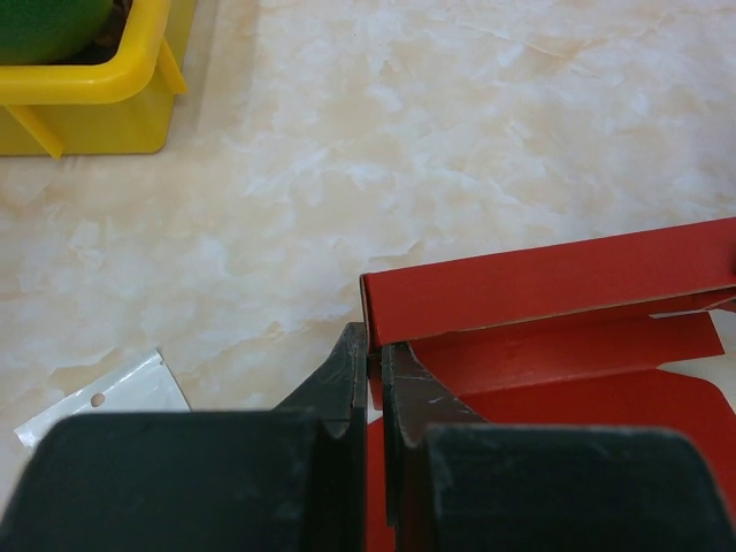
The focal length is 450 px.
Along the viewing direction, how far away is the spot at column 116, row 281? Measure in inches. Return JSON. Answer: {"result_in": 8.4}
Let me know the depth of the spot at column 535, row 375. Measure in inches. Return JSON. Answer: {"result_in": 7.6}
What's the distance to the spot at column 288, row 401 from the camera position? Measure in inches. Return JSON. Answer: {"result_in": 3.3}
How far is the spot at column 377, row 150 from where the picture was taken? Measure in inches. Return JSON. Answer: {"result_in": 9.8}
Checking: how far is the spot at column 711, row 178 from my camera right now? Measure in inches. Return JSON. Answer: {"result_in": 9.6}
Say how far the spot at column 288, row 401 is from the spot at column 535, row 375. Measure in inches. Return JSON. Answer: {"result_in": 5.5}
